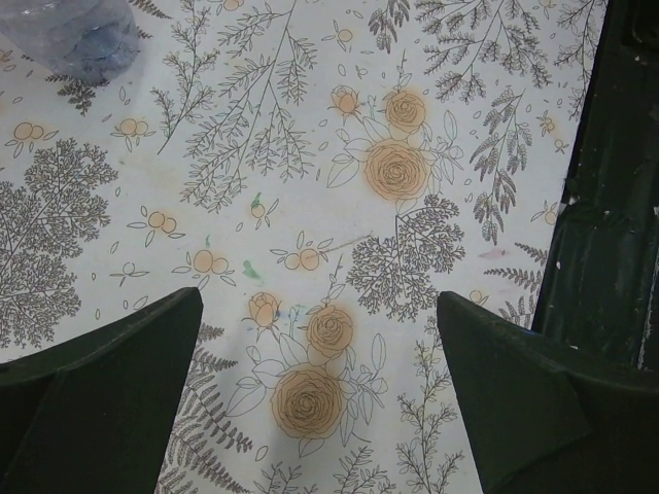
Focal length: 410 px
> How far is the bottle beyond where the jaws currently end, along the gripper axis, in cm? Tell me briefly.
14 cm more.
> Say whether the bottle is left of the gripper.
yes
